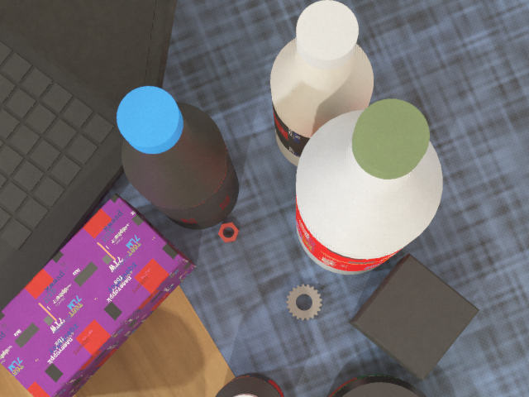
Straight-line distance, the cube at (414, 316) to the bottle at (177, 158): 21 cm.
The image puts the bottle at (177, 158) at a depth of 49 cm.
Relative to the camera, the nut at (224, 227) sits at a depth of 67 cm.
From the viewpoint of this photo, the spot at pixel (448, 37) is 69 cm away.
The depth at the cube at (414, 316) is 60 cm.
Judging by eye, the gear at (310, 294) is 66 cm from the camera.
Measured from the camera, the spot at pixel (288, 174) is 68 cm away.
